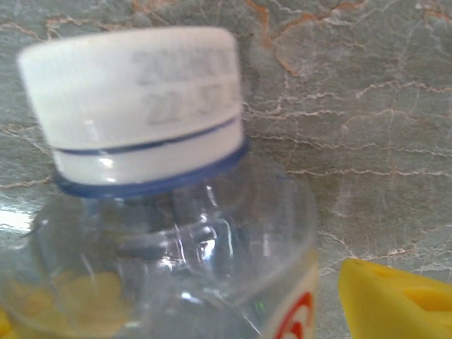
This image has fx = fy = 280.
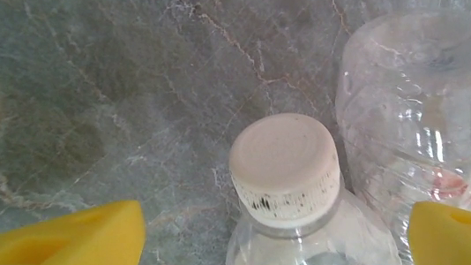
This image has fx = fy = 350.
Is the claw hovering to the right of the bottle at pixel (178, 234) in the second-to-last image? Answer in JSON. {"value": true}
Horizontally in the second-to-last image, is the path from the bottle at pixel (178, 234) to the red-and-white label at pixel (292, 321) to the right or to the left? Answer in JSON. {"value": "right"}
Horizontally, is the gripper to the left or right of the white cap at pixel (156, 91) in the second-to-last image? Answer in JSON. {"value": "right"}
